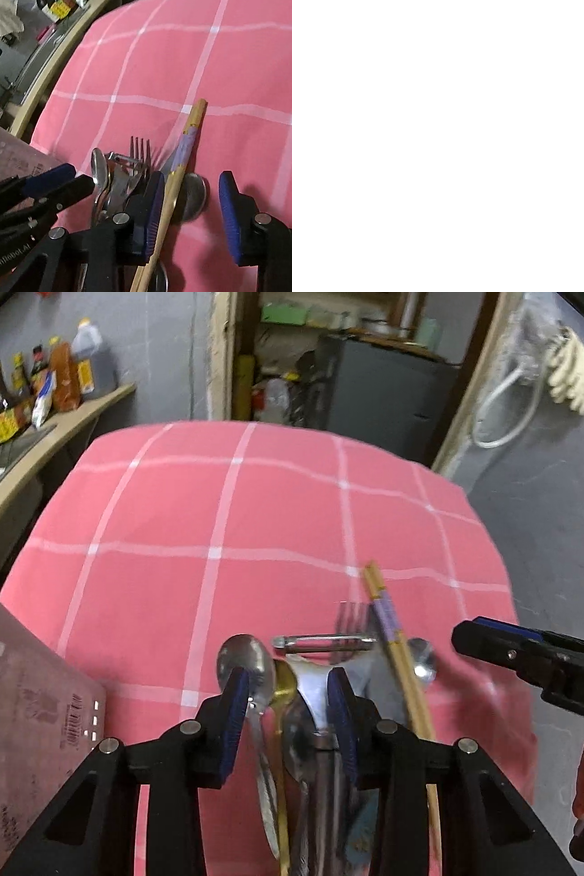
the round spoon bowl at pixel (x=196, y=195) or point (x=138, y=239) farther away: The round spoon bowl at pixel (x=196, y=195).
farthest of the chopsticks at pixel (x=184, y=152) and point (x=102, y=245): The chopsticks at pixel (x=184, y=152).
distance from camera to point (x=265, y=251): 55 mm.
